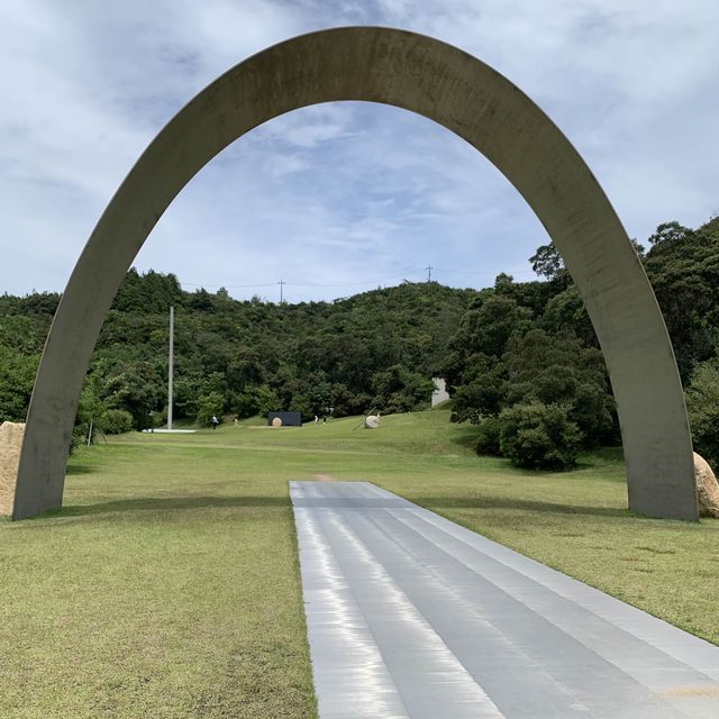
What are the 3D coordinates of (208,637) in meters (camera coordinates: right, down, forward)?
(-0.94, 1.72, 4.21)

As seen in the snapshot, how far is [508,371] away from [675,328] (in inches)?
355

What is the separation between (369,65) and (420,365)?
2265 inches

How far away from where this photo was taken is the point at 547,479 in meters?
23.3

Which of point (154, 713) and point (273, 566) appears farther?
point (273, 566)

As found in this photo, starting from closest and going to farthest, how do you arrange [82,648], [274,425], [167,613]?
[82,648]
[167,613]
[274,425]

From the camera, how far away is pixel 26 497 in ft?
31.7

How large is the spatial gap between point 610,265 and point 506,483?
9.75 metres

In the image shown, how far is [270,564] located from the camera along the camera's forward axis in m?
6.50

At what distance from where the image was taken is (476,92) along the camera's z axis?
1049 cm

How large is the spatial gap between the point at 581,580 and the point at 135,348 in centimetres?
6524

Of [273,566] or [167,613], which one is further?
[273,566]

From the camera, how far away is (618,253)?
1034 centimetres

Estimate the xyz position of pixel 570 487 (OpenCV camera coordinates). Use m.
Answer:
(5.96, 3.61, 19.20)

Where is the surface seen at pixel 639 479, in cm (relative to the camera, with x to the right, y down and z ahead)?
(445, 190, 1077)

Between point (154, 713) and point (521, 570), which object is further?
point (521, 570)

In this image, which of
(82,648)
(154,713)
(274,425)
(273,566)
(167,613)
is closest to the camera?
(154,713)

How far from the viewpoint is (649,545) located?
312 inches

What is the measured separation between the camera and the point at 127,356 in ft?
207

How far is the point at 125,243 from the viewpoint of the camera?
1009 cm

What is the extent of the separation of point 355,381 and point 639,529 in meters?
57.7

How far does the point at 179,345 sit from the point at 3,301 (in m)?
21.7

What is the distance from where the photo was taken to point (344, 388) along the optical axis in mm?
64812
